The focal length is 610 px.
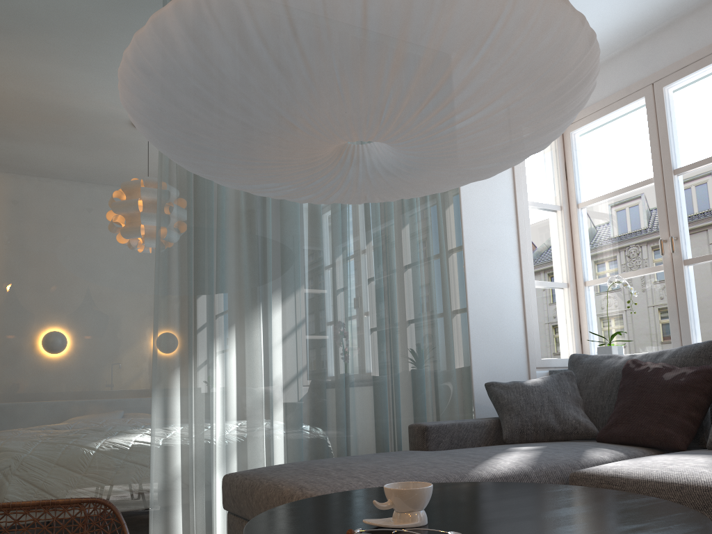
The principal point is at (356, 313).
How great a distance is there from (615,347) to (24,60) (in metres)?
3.34

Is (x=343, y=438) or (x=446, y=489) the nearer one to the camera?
(x=446, y=489)

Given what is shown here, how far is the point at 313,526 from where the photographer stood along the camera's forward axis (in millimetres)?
1145

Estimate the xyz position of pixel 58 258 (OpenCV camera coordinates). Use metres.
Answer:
(-1.24, -0.23, 2.57)

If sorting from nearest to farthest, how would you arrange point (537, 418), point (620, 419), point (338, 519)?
point (338, 519) → point (620, 419) → point (537, 418)

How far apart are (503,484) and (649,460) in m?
0.96

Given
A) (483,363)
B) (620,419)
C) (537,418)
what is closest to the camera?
(620,419)

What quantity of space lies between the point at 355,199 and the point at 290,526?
148cm

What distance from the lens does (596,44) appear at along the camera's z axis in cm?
165

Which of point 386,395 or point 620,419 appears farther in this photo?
point 386,395

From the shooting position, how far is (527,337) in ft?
12.5

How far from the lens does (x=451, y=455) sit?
8.32 ft

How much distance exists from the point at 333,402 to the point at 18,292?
1.50 metres

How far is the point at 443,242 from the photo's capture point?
11.8ft

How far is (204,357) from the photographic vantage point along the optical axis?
2.82 metres

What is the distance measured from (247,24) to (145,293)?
1608 mm

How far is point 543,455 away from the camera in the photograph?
97.0 inches

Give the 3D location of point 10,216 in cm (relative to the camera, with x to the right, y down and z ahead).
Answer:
(-140, -39, 250)

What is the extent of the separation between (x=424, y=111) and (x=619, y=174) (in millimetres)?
30776

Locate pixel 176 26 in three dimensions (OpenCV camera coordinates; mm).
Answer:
(-419, -671, 1440)

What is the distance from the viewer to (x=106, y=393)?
2591mm

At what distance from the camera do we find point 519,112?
174cm

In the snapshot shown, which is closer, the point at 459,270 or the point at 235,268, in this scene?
the point at 235,268
